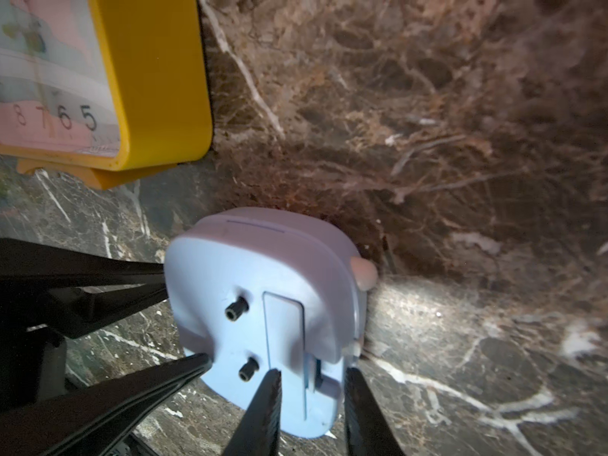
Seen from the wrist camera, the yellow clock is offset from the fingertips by 104 mm to the left.
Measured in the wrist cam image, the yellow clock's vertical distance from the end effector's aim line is 95 mm up.
